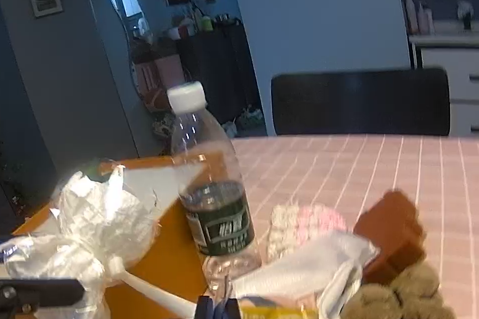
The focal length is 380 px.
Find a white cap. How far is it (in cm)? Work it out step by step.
Location: (187, 97)
Edge pixels: (169, 102), (204, 93)
Apparent size = √((204 − 169)² + (102 − 93)²) = 36 px
Actual size ≈ 3.3 cm
Depth = focal length × actual size / apparent size = 380 × 3.3 / 36 = 34.8 cm
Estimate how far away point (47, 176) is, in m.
2.22
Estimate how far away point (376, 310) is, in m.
0.28
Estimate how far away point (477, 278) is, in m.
0.33
